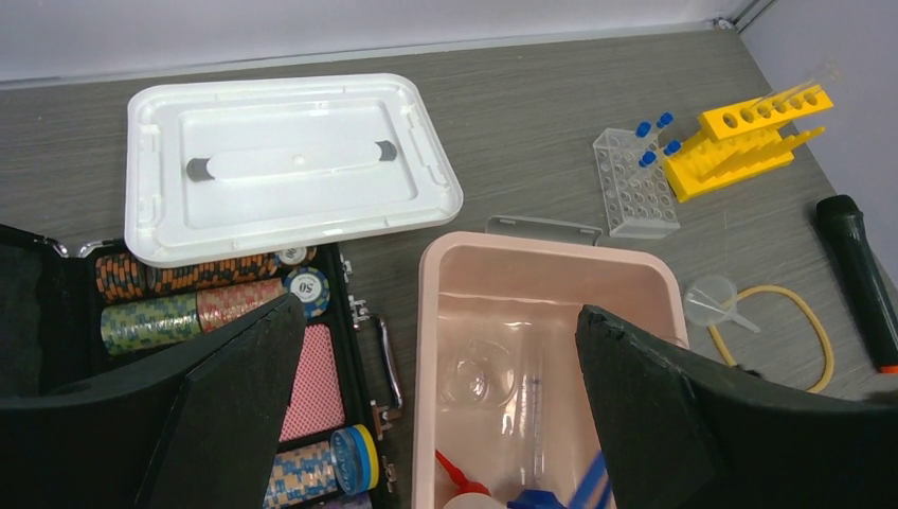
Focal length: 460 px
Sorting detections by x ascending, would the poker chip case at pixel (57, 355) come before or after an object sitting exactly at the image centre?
before
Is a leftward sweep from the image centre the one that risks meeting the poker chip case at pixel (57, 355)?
yes
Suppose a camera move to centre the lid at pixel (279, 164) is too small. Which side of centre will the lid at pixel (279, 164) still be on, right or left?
left
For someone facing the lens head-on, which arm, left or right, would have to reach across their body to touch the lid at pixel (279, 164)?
left
